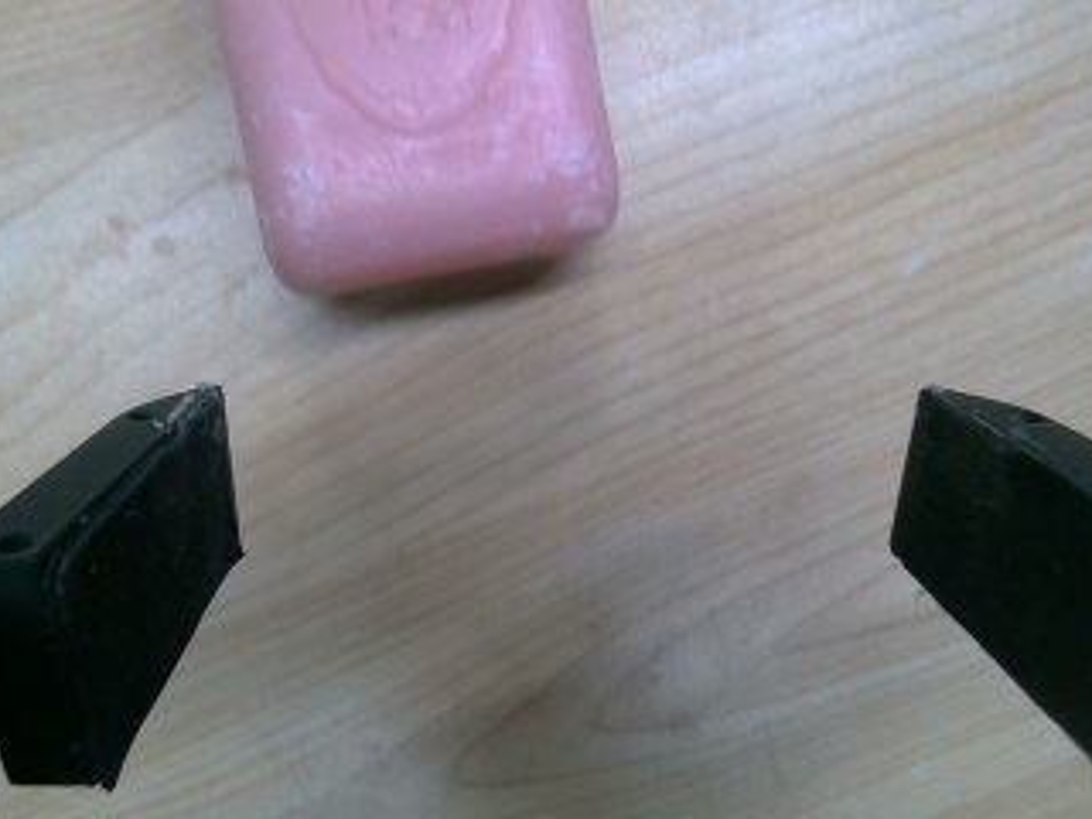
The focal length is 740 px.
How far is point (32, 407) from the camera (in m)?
0.129
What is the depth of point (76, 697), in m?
0.063
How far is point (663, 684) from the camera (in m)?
0.143
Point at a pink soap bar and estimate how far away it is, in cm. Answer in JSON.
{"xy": [435, 168], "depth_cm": 10.2}
